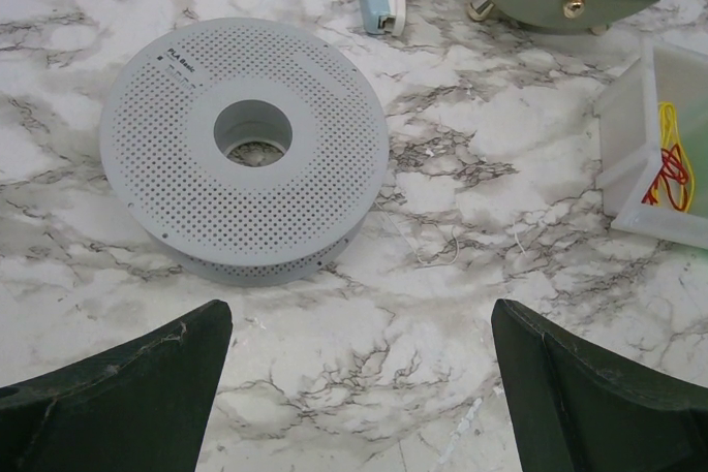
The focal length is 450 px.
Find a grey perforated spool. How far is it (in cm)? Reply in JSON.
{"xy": [237, 82], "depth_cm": 32.8}
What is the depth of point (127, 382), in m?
0.087
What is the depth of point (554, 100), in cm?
47.8
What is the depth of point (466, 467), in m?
0.352
